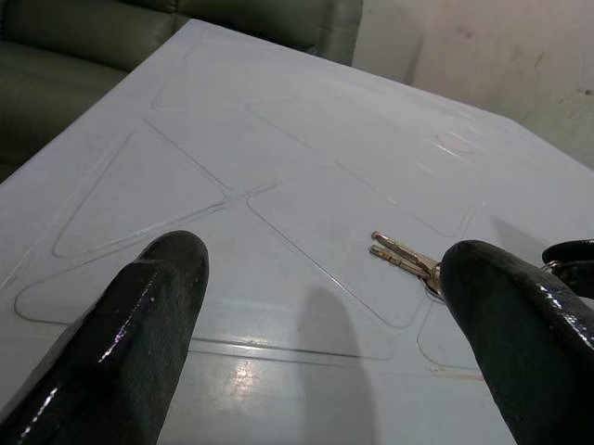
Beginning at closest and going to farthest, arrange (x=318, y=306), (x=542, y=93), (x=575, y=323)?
(x=575, y=323) → (x=318, y=306) → (x=542, y=93)

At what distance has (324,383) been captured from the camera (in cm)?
12.7

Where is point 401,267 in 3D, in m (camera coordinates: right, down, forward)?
(0.052, 0.024, 0.202)

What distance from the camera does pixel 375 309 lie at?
0.169 metres

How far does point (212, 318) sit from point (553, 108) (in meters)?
1.129

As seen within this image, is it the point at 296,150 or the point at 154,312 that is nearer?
the point at 154,312

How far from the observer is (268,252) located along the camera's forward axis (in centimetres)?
17.8

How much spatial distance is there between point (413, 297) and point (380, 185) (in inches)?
4.84

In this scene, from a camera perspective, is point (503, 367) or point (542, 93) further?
point (542, 93)

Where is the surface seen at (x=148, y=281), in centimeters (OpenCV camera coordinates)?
(-2.9, 1.1, 7.1)

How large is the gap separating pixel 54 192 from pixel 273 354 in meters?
0.118

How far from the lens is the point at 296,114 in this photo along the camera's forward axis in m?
0.374

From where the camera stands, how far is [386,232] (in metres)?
0.230

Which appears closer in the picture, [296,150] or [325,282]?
[325,282]

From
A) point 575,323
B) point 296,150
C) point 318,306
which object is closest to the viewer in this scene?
point 575,323

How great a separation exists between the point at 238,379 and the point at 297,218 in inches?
4.24

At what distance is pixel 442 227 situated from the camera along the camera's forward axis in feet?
0.854

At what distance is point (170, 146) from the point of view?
0.769 ft

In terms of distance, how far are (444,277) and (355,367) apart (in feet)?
0.176

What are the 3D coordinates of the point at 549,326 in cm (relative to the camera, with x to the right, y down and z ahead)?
(4.2, 1.8, 6.5)

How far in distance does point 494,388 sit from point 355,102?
0.471 meters

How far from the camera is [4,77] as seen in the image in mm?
860

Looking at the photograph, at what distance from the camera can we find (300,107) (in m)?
0.402
